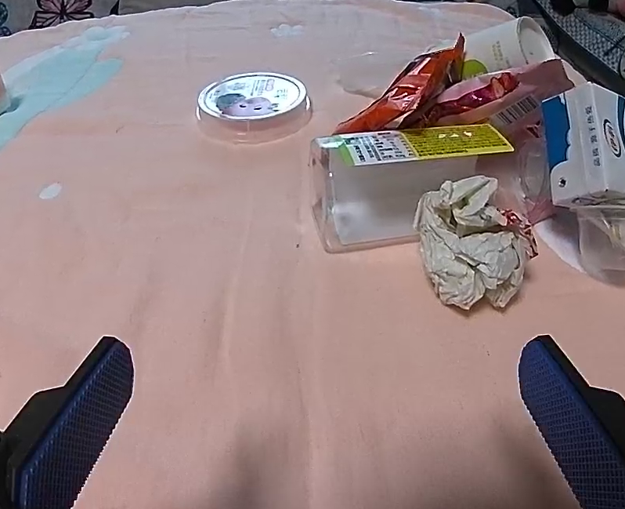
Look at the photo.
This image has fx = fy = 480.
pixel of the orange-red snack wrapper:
column 401, row 89
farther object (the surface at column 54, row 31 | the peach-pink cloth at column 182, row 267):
the surface at column 54, row 31
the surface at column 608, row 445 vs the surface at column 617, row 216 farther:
the surface at column 617, row 216
